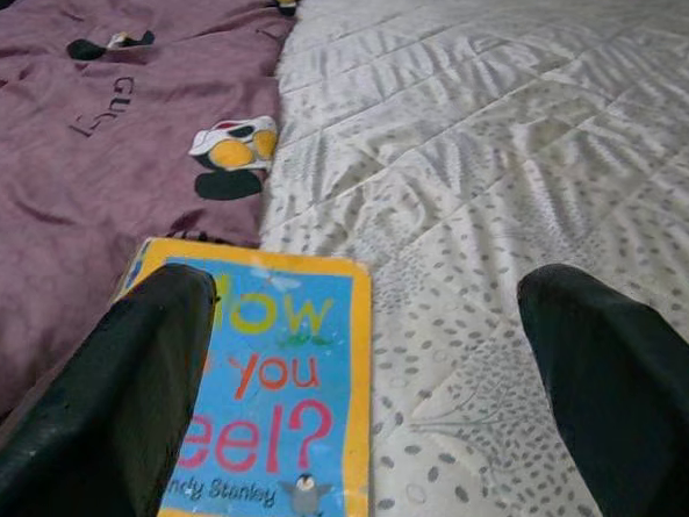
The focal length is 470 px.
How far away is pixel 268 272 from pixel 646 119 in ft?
1.475

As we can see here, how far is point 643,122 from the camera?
0.506 m

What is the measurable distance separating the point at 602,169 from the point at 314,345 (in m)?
0.327

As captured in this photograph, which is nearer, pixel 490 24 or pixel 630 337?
pixel 630 337

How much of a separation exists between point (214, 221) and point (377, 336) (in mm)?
151

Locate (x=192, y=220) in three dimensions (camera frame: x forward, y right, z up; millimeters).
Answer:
(355, -115, 29)

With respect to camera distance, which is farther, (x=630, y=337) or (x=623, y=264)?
(x=623, y=264)

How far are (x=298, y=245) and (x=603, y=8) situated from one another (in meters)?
0.737

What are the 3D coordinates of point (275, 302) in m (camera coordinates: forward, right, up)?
(0.307, -0.044, -0.029)

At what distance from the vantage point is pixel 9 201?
1.191 feet

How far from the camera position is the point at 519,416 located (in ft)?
0.865

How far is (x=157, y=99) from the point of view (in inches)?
19.07

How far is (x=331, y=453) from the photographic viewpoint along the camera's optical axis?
0.802 feet

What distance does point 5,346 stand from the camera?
244 millimetres

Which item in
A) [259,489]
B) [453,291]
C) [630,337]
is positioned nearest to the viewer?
[630,337]

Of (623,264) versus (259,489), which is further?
(623,264)

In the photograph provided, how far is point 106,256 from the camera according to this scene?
30.8 centimetres

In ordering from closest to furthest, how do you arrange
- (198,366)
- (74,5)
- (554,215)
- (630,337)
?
1. (630,337)
2. (198,366)
3. (554,215)
4. (74,5)

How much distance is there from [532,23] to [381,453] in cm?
71.3

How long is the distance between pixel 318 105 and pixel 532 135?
230 millimetres

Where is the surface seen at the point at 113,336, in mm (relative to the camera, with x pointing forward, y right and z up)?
(66, -32, -11)

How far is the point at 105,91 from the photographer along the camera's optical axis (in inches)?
19.65

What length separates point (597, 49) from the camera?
2.148 feet
